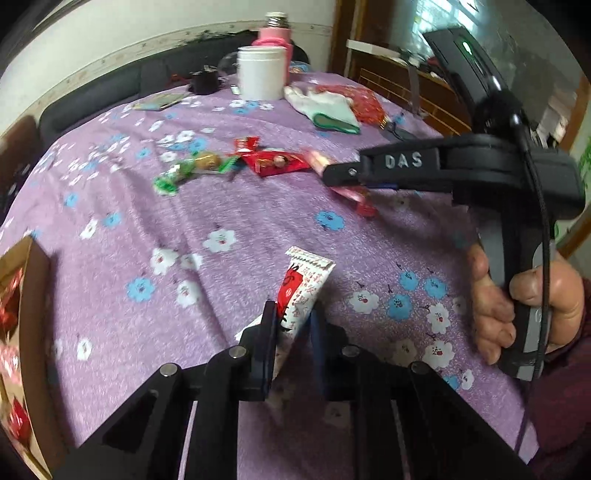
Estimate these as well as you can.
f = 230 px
Operator: Find the real distance, not the image one, between the white-and-red snack packet at pixel (303,284) and the purple flowered tablecloth at pixel (240,222).
A) 16.5 centimeters
B) 59.3 centimeters
C) 8.7 centimeters
D) 31.3 centimeters
Robot: C) 8.7 centimeters
Operator: Find the real distance, not the image one, between the spot at (154,222) and the spot at (482,276).
A) 24.4 centimeters
B) 53.2 centimeters
Robot: A) 24.4 centimeters
Operator: Find the real distance, not the image one, between the spot at (355,81) and the spot at (131,85).
A) 133.1 centimeters
B) 202.1 centimeters
Robot: A) 133.1 centimeters
Operator: Find the real distance, not the image one, between the spot at (429,328) and the spot at (103,196).
A) 17.1 centimeters
B) 33.3 centimeters
C) 127.0 centimeters
D) 65.1 centimeters
Robot: B) 33.3 centimeters
Operator: Quick one: the purple flowered tablecloth at pixel (240,222) nearer the lens than the white-and-red snack packet at pixel (303,284)?
A) No
B) Yes
Robot: A) No
